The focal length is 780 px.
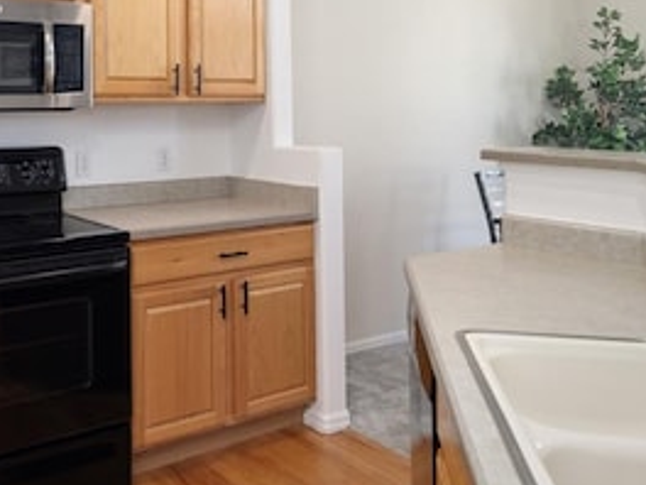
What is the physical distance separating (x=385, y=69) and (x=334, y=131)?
512mm

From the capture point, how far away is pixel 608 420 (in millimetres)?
1513

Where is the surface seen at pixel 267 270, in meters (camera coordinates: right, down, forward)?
(-0.23, 0.11, 3.14)

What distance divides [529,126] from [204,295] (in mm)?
3143

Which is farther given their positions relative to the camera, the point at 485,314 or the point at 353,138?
the point at 353,138

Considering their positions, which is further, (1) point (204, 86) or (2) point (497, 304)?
(1) point (204, 86)

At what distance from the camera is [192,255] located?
2877mm

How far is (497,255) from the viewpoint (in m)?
2.32

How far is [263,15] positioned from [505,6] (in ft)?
7.46

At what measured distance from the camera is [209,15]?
10.3ft

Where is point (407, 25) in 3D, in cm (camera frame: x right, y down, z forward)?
(47, -124, 444)

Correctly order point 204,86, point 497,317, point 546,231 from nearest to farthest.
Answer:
point 497,317, point 546,231, point 204,86

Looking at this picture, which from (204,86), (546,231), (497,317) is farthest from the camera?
(204,86)

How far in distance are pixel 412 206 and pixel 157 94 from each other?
1985 mm

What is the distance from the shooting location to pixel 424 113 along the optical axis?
460 centimetres

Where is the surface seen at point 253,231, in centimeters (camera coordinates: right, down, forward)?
(-28, -5, 307)

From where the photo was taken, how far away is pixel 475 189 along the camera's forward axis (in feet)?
16.3

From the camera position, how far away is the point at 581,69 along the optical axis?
5580mm

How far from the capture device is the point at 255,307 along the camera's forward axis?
3123 mm

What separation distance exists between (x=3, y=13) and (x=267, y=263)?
1.39 meters

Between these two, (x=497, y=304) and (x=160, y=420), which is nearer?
(x=497, y=304)

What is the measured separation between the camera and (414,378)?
2.01 m

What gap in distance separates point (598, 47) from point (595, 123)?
0.49 m
